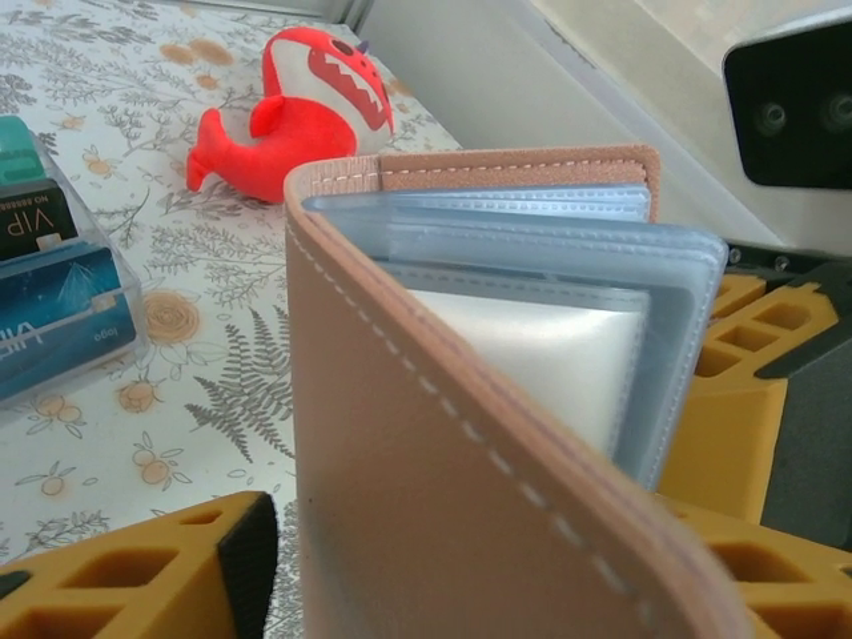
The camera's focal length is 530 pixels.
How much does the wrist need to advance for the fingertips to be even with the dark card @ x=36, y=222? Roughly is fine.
0.18 m.

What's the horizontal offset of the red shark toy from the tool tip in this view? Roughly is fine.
Left: 0.08 m.

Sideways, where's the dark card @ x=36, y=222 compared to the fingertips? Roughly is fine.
Left: 0.19 m.

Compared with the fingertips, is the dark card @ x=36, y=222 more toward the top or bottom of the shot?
Top.

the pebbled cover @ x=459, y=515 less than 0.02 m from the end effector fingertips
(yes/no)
No.

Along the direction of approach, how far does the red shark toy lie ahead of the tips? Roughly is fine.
0.38 m.

